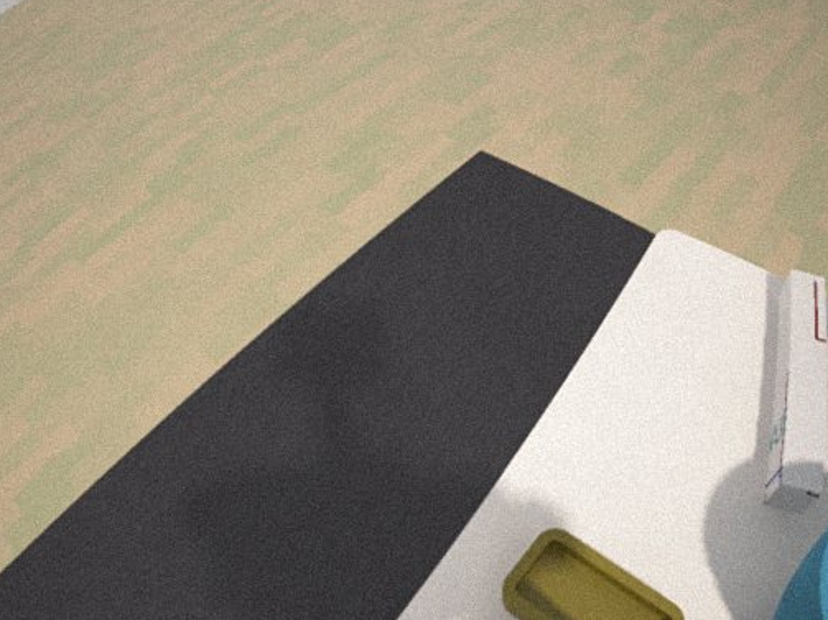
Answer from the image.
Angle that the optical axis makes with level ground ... 50°
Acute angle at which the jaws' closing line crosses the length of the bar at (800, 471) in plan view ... 68°
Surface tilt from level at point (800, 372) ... 0°
